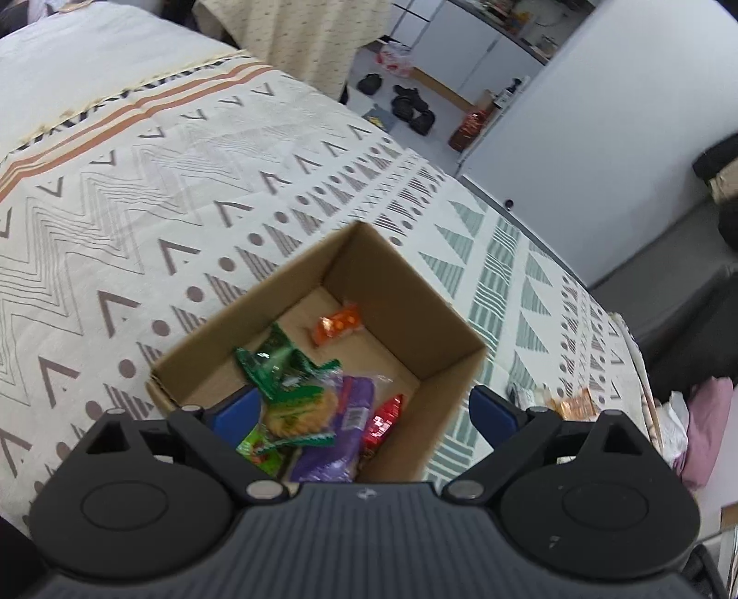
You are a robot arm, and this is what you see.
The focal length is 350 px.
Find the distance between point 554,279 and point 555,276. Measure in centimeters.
1.4
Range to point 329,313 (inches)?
12.6
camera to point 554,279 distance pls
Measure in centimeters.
57.9
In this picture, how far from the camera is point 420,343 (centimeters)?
30.2
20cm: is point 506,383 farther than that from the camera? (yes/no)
Yes.
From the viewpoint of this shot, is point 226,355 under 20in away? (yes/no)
Yes.
